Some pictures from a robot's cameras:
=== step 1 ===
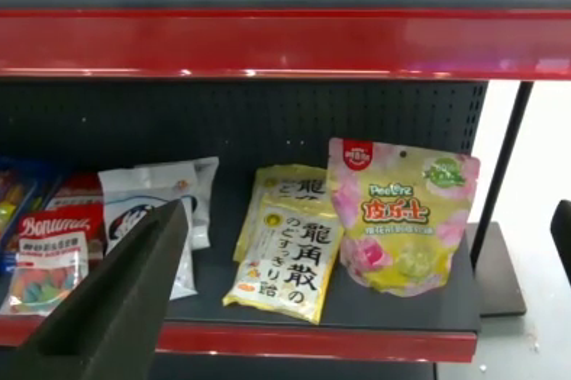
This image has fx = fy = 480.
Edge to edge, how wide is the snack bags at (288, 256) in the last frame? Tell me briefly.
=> About 12.1cm, judging by the image.
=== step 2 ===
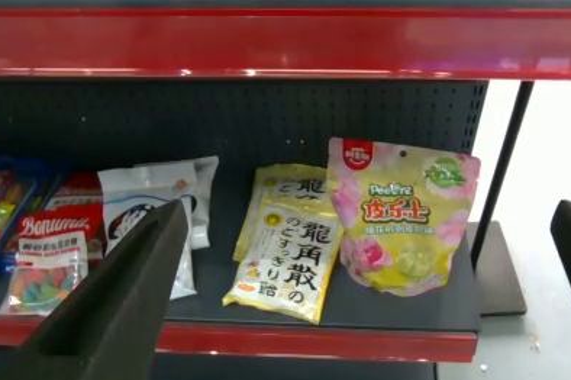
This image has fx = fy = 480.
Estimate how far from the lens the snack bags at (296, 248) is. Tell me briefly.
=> About 66.6cm.
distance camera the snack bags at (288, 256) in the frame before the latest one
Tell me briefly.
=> I'd say 66.1cm.
